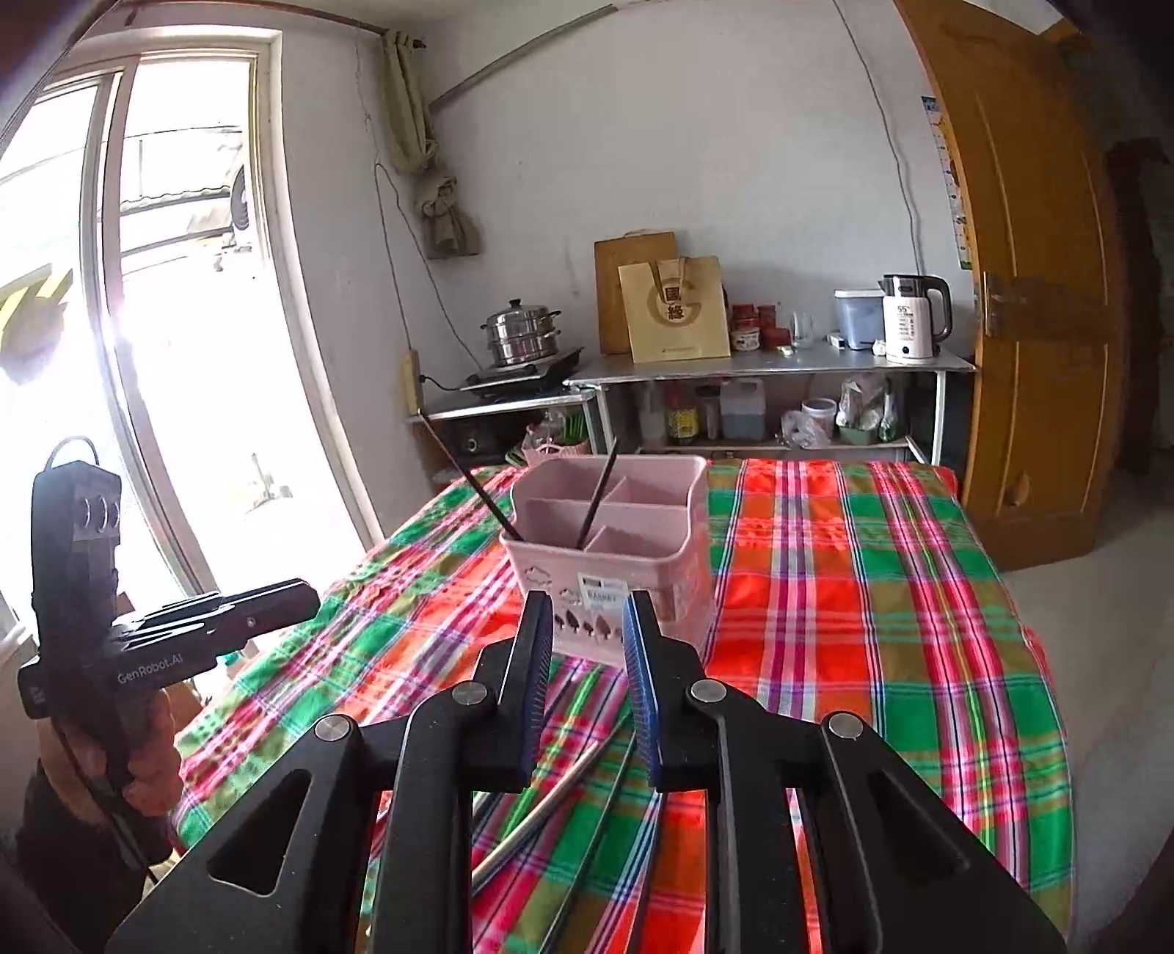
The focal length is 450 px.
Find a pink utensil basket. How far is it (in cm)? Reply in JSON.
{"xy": [650, 528], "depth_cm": 32.5}
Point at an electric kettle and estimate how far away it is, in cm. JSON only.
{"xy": [910, 339], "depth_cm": 88.9}
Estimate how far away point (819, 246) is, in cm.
122.1
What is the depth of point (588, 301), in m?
1.625
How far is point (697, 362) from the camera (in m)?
1.273
